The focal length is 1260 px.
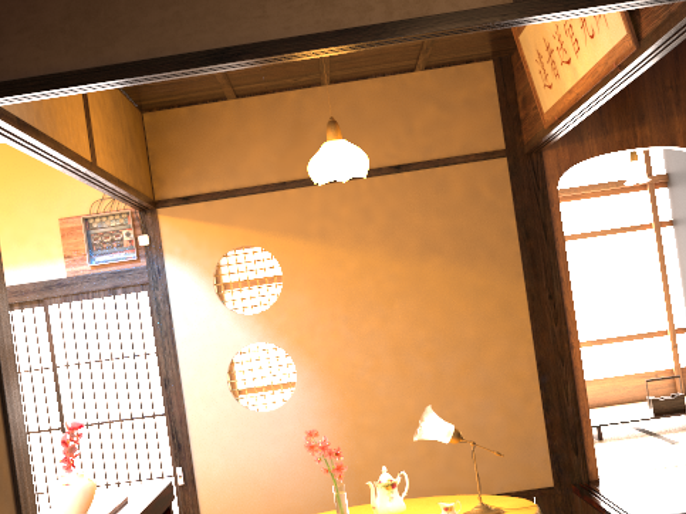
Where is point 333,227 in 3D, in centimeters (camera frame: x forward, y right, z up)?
(766, -6, 17)

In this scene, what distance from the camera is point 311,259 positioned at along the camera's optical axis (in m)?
7.65

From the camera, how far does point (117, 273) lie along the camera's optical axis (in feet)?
25.0

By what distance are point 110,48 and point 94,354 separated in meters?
5.97

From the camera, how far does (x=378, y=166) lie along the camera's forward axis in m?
7.68

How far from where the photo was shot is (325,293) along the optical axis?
25.1ft

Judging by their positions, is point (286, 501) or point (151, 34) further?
point (286, 501)

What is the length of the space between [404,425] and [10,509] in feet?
13.9

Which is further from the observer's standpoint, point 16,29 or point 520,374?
point 520,374

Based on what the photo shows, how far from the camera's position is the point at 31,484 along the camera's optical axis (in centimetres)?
380

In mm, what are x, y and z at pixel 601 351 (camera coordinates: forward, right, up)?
(16036, 3251, -1198)

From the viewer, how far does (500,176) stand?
302 inches

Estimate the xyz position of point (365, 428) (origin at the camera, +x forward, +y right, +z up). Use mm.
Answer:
(7604, 136, -1038)

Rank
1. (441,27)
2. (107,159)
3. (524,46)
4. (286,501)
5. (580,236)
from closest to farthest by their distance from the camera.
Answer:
(441,27) < (107,159) < (524,46) < (286,501) < (580,236)

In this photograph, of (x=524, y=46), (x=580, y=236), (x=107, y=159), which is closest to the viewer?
(x=107, y=159)

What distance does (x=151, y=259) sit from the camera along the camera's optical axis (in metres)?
7.64

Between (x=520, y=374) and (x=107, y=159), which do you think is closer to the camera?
(x=107, y=159)

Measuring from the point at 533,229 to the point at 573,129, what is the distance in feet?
2.10

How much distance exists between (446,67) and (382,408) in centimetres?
209

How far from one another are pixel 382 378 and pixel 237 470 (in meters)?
1.04

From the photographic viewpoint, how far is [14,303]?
7677mm

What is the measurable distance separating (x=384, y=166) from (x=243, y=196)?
87 cm

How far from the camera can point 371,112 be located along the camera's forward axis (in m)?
7.69
